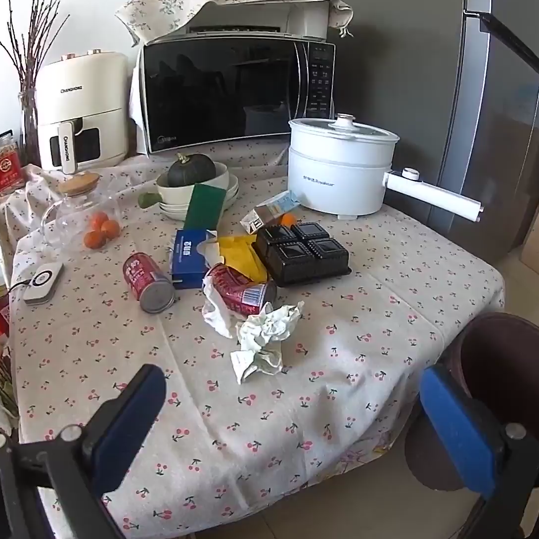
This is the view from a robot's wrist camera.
With image x growing to the right, if the target is the air fryer and the gripper is at the yellow wrapper, is the error (target x minus gripper x) negative or positive? negative
In 'from the camera, the squash is on the ___ of the air fryer', which option is incorrect, left or right? left
Picture a shutter sliding down over the image from the top. Which gets covered first: the yellow wrapper or the air fryer? the air fryer
